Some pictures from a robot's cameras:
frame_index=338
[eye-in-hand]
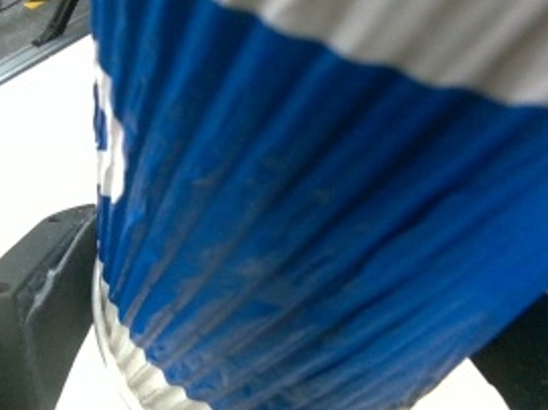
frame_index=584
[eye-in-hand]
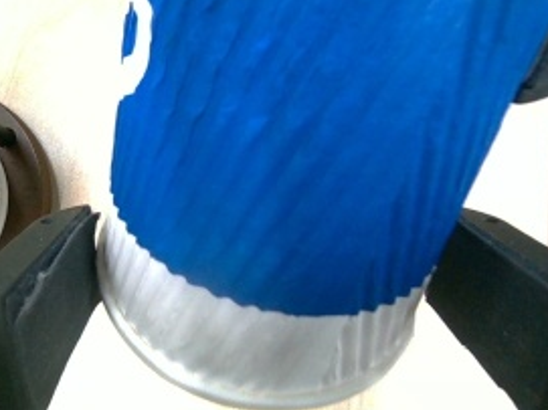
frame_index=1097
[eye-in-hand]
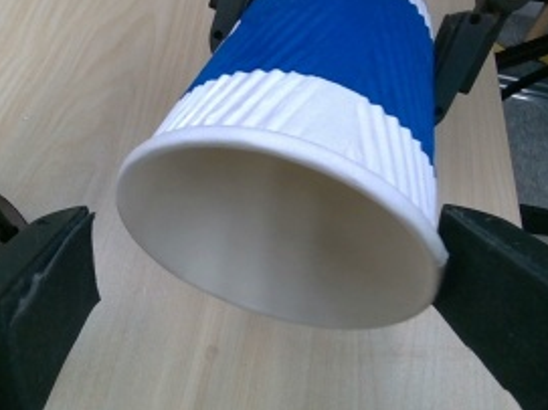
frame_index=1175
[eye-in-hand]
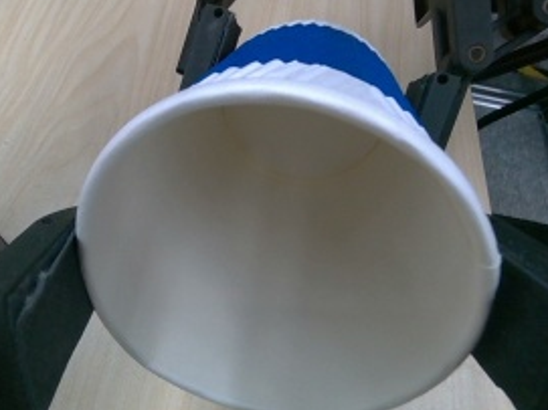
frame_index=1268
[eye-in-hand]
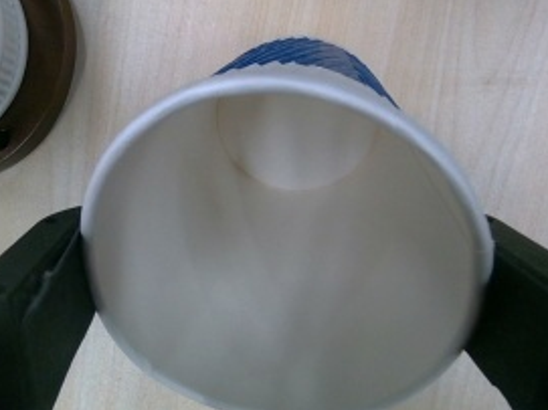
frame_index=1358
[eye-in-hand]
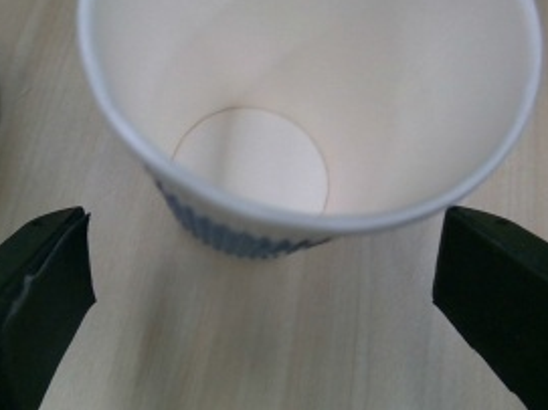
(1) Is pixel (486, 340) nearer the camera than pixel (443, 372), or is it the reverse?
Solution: Pixel (486, 340)
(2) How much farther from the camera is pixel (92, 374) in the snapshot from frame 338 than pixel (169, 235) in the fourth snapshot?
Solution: 0.223 meters
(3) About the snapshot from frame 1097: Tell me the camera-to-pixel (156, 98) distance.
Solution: 0.252 meters
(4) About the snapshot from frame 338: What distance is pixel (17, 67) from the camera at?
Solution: 1.309 meters
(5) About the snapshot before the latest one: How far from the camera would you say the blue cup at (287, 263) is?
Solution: 0.119 meters
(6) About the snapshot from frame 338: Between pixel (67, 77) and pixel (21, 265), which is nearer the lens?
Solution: Pixel (21, 265)
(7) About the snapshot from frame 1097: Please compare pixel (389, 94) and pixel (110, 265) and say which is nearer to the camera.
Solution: Pixel (389, 94)
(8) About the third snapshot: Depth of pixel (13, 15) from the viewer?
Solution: 0.264 meters
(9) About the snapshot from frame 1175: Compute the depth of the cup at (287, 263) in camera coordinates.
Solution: 0.117 meters
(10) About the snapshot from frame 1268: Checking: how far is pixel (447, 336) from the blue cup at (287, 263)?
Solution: 0.045 meters
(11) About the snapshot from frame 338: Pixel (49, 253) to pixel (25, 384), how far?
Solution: 0.021 meters
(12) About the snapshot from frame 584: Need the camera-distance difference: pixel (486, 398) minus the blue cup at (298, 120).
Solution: 0.147 meters
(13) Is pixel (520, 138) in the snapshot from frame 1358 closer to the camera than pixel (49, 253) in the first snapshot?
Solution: No
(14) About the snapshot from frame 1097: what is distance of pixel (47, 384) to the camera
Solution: 0.071 meters
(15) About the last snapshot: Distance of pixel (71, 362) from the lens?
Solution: 0.130 meters
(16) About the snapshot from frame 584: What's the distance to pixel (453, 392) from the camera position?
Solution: 0.204 meters
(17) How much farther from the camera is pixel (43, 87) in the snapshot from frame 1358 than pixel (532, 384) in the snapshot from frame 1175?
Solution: 0.081 meters
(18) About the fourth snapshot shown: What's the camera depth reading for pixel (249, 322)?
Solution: 0.102 meters
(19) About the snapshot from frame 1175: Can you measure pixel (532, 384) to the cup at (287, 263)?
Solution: 0.059 meters
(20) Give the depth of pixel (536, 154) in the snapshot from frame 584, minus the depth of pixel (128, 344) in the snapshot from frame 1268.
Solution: 0.141 meters
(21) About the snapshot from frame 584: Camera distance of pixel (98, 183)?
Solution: 0.190 meters
